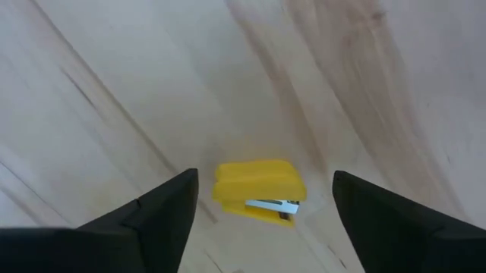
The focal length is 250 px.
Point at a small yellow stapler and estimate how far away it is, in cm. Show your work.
Pixel: (258, 186)
Endpoints: (216, 177), (305, 197)
Apparent size = √((305 − 216)² + (197 − 177)²) = 91 px
Actual size ≈ 3.7 cm
Distance = focal length × actual size / apparent size = 250 × 3.7 / 91 = 10.2 cm
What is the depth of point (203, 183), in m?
0.110
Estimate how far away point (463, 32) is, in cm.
9.6
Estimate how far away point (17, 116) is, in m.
0.099
